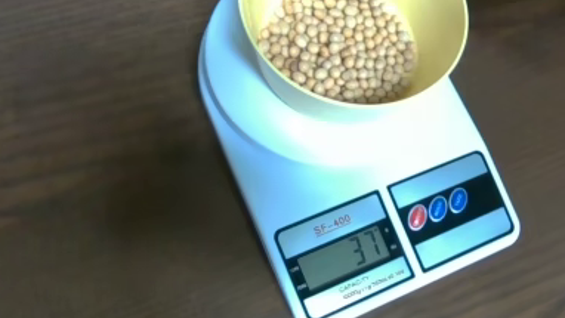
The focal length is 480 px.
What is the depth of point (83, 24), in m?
0.31
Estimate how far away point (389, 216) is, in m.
0.28
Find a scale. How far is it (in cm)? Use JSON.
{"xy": [377, 198], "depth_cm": 28.2}
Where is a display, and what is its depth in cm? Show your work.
Pixel: (357, 250)
Edge pixels: (304, 274), (384, 239)
Size in pixels = sqrt((384 - 304)**2 + (274 - 239)**2) = 87 px
Real size ~ 5.1 cm
Depth = focal length * real size / size in pixels = 480 * 5.1 / 87 = 28.1 cm
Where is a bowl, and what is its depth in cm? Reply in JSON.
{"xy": [429, 2], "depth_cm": 27.1}
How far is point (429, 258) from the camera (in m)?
0.28
